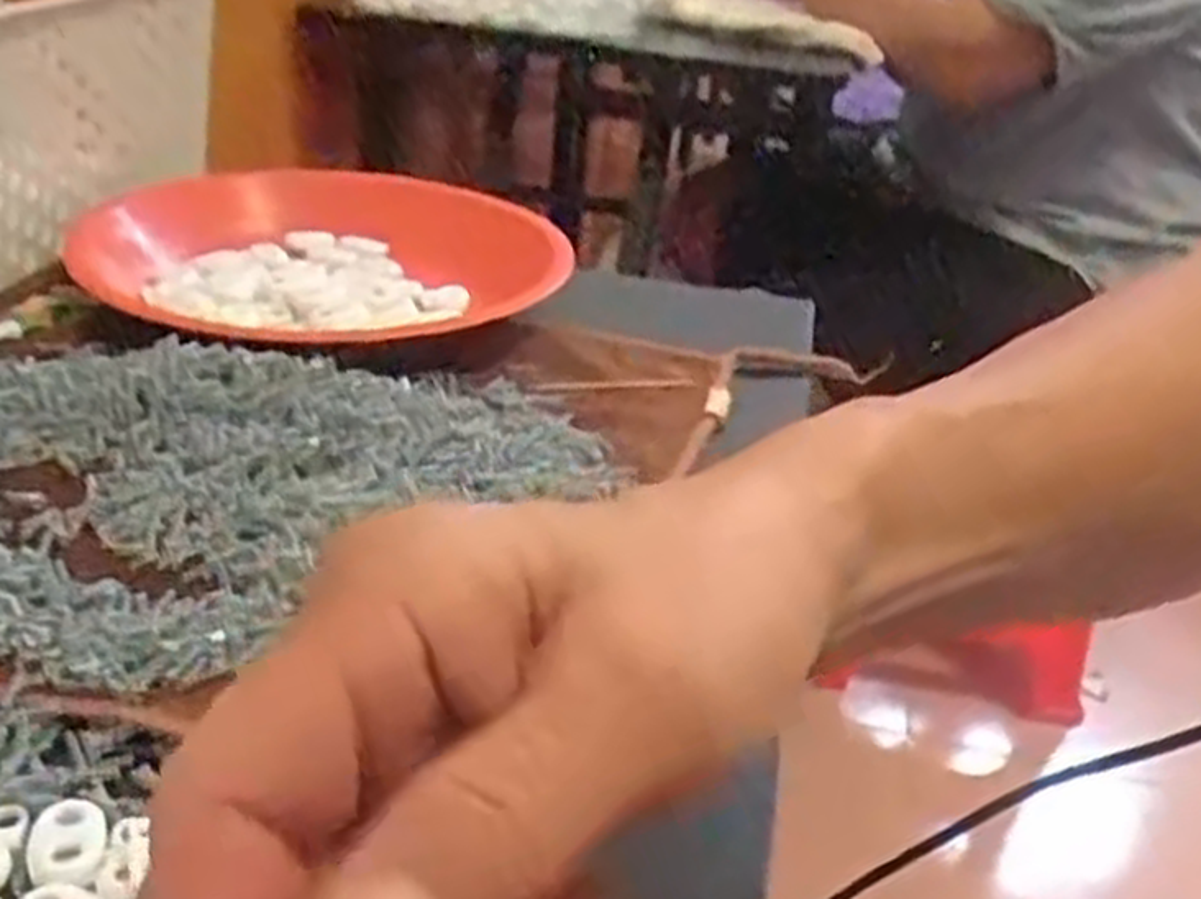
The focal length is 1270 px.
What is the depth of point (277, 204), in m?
0.54
